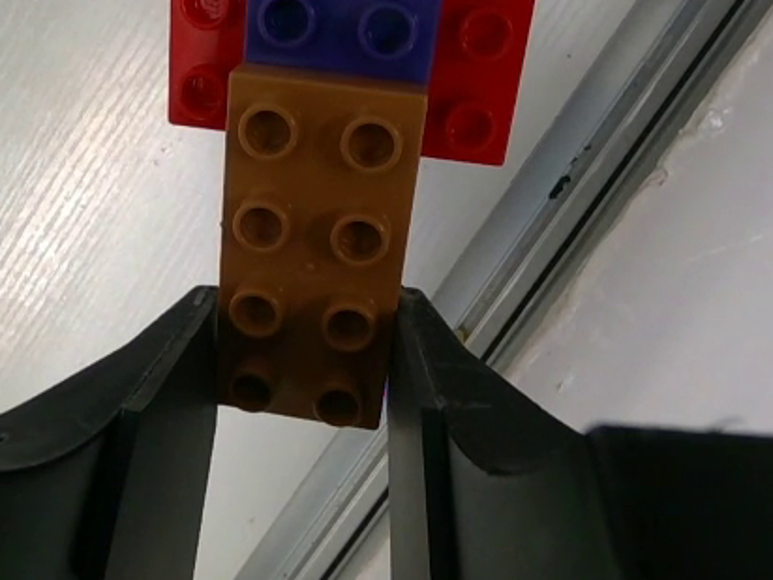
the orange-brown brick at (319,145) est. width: 3 centimeters.
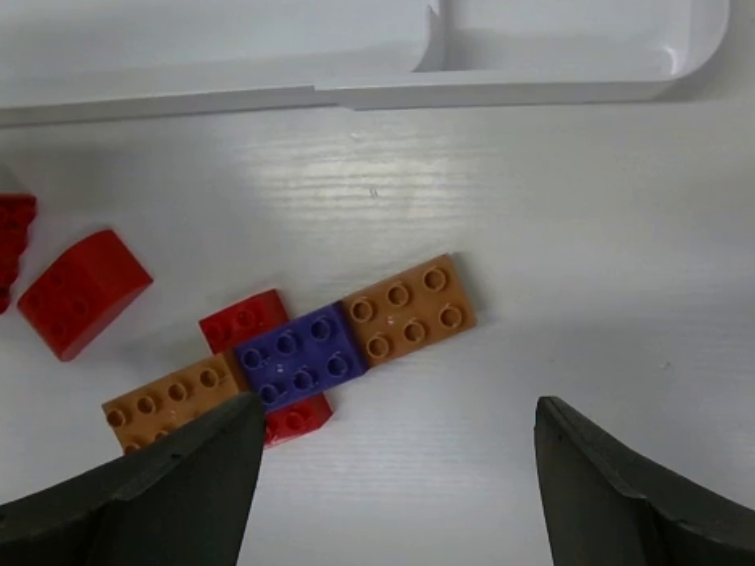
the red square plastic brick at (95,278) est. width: 3 centimeters.
